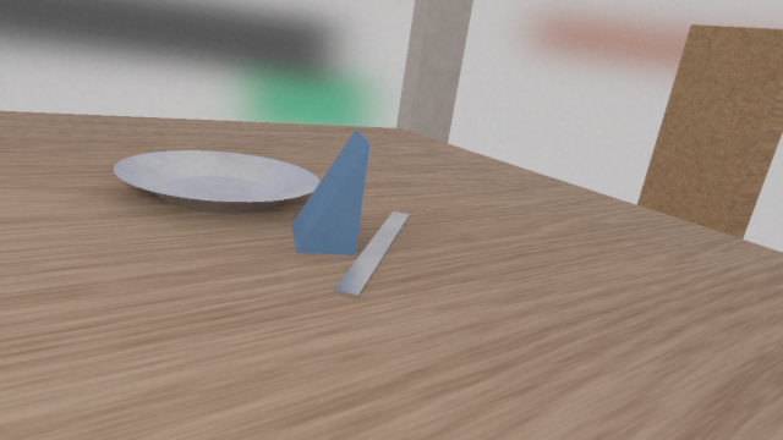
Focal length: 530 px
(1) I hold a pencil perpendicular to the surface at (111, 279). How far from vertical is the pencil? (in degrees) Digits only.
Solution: 0
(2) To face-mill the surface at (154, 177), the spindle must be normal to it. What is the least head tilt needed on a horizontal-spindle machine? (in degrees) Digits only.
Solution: 64
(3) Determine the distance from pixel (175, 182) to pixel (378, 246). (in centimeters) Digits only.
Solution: 20.1
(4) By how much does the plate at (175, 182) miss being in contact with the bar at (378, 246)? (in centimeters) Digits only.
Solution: 6.5
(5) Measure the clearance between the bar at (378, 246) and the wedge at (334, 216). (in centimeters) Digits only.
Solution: 0.4
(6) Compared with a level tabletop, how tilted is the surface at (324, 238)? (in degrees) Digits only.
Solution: 90
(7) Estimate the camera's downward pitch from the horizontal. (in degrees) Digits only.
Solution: 17
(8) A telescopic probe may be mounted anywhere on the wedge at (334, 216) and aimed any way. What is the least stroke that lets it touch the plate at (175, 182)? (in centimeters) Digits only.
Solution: 1.1
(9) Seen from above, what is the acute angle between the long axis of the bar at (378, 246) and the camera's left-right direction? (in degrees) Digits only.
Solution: 79
